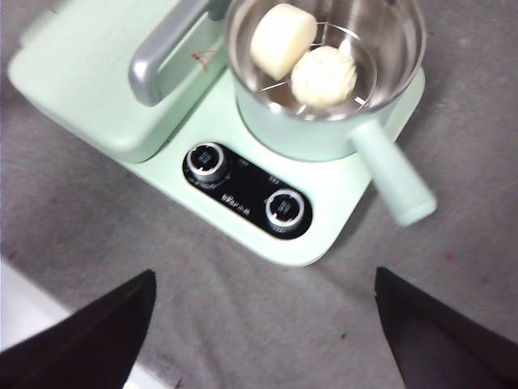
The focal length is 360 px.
How far must the jaws travel forward to reach the level of the ridged white bun at (324, 77)? I need it in centimeters.
=> 20.4 cm
How does the arm need to move the fingertips, in the gripper frame, to reach the smooth cream bun at (282, 40)? I need it in centimeters.
=> Right 1.4 cm / up 8.1 cm / forward 22.0 cm
Which way and how far, horizontally and vertically, to line the fingers up with the ridged white bun at (324, 77)? I need it in centimeters.
=> Right 4.7 cm / up 5.3 cm
